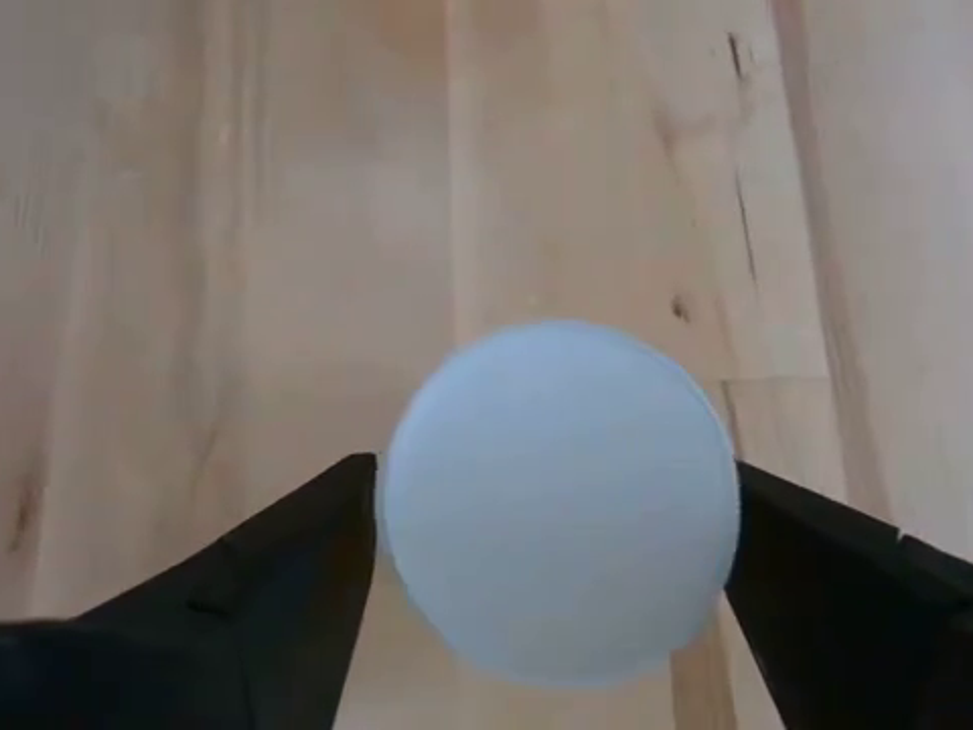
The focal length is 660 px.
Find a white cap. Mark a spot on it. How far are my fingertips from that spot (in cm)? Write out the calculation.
Where the fingertips would meet: pixel (553, 478), depth ~ 10.9 cm
White cap: pixel (560, 475), depth ~ 8.1 cm
Forward = object depth - fingertip depth = 8.1 - 10.9 = -2.8 cm
Right of the fingertips ~ -0.2 cm
Down from the fingertips ~ -0.5 cm
Distance = sqrt(forward**2 + right**2 + down**2) = sqrt((-2.8)**2 + (-0.2)**2 + (-0.5)**2) = 2.9 cm
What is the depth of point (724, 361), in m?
0.154
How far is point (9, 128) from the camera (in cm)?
16.4
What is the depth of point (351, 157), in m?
0.164
